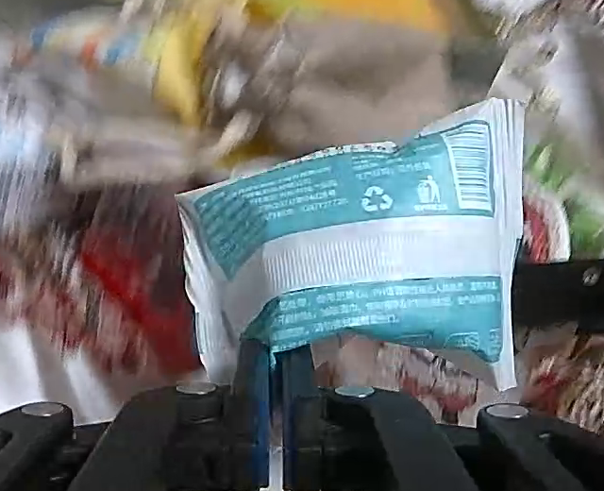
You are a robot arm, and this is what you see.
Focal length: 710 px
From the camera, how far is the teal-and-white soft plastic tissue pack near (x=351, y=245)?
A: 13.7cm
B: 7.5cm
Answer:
A
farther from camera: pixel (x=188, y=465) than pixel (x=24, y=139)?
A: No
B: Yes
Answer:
A
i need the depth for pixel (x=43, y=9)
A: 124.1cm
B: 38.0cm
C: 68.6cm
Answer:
B
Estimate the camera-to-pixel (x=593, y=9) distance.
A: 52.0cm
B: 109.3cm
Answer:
A
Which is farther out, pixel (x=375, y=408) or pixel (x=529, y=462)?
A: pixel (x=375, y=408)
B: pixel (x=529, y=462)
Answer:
A
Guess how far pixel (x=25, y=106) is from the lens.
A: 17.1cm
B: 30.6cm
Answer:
B
